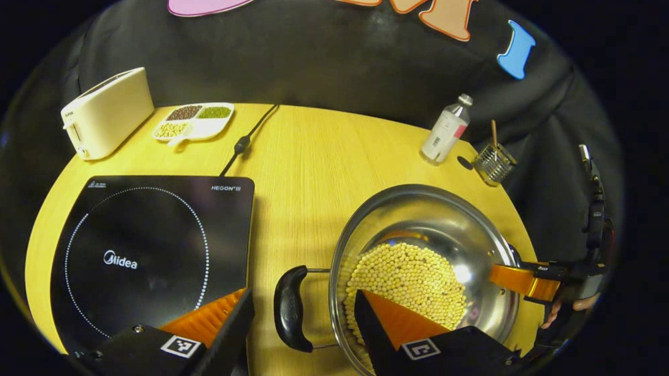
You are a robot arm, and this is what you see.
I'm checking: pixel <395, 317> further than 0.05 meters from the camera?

Yep

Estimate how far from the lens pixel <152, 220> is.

0.153 meters

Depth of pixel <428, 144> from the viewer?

0.417 meters

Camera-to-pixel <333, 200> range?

0.296 meters

